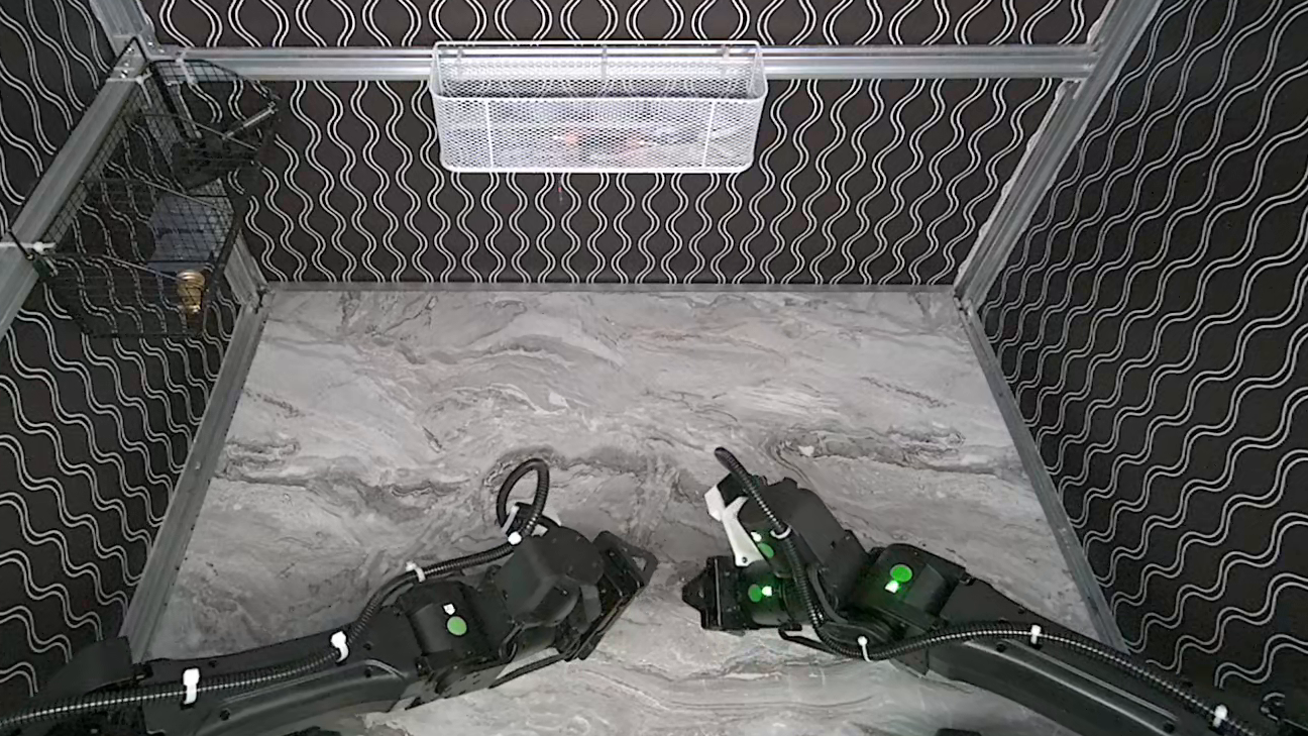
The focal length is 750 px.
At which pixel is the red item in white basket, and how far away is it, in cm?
(572, 138), 97.3 cm
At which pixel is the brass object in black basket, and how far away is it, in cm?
(186, 288), 82.8 cm
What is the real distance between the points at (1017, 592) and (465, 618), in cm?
70.7
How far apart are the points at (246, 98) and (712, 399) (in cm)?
75.9
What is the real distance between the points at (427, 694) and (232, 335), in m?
0.859
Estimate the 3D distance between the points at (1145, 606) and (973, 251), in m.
0.565
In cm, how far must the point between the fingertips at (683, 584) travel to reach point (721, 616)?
11.1
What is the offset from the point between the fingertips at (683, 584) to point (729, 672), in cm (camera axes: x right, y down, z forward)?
6.1, 11.9, 6.3
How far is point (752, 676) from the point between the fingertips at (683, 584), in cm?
16.1
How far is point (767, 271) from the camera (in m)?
1.248
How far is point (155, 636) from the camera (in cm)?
88.9
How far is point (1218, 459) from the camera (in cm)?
75.6
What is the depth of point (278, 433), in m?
1.045
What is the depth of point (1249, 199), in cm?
73.3
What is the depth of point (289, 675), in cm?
48.6
